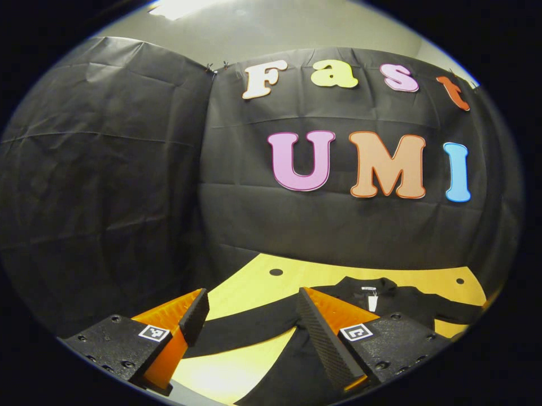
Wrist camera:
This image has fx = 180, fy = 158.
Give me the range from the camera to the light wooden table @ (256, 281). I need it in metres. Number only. 0.542
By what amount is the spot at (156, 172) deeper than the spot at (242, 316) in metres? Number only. 0.281
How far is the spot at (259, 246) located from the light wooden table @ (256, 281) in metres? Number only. 0.305
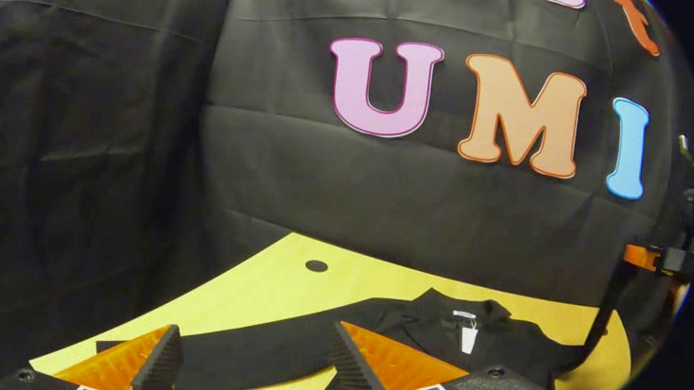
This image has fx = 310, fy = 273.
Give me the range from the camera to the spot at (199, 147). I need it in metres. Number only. 0.910
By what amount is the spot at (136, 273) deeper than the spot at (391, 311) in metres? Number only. 0.174
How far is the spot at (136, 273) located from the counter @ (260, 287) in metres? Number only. 0.458
